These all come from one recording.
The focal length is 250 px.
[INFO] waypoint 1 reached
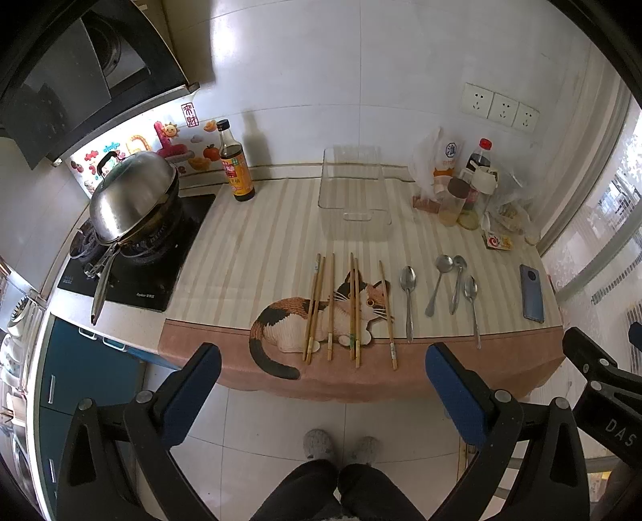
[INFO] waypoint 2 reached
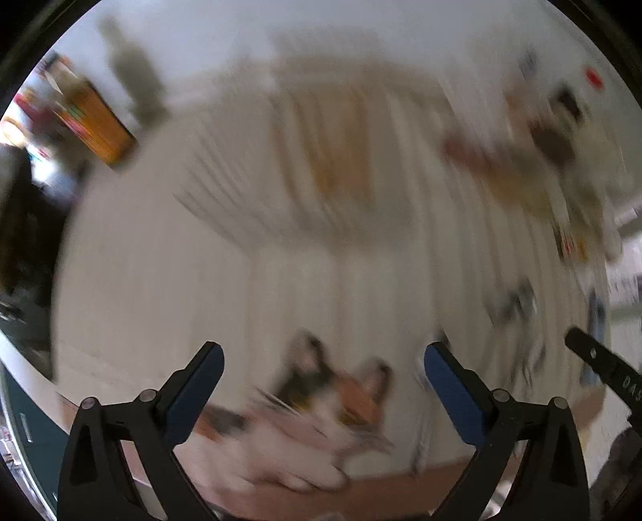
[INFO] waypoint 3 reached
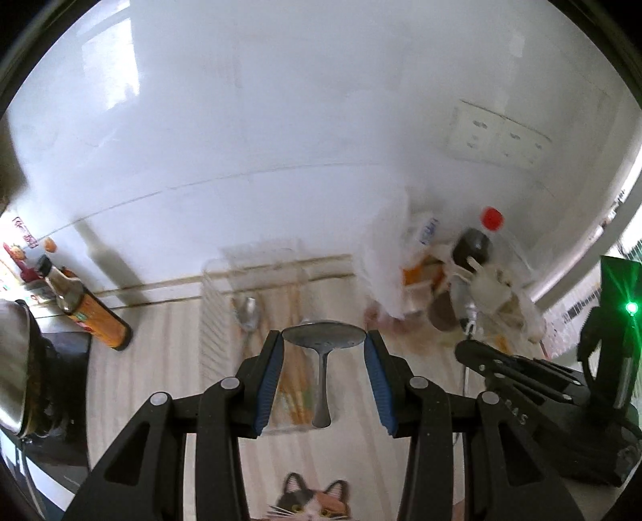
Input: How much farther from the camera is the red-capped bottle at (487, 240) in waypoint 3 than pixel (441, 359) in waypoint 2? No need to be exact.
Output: 213 millimetres
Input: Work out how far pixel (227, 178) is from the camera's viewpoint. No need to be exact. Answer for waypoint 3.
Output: approximately 259 millimetres
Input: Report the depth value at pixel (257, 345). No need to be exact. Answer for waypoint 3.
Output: approximately 363 millimetres
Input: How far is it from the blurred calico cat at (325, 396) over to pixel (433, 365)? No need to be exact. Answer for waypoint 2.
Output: approximately 124 millimetres
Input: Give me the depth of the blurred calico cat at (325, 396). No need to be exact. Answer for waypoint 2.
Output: approximately 191 millimetres
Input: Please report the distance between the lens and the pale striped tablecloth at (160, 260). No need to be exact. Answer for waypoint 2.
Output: approximately 214 millimetres
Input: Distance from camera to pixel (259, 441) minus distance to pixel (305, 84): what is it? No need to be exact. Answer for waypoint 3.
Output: approximately 94 millimetres
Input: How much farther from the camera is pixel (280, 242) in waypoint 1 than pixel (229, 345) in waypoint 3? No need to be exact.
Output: 187 millimetres
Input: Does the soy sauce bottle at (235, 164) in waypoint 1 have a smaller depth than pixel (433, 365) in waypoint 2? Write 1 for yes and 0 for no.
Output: 0
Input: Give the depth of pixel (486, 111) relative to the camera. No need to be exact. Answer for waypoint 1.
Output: approximately 429 millimetres
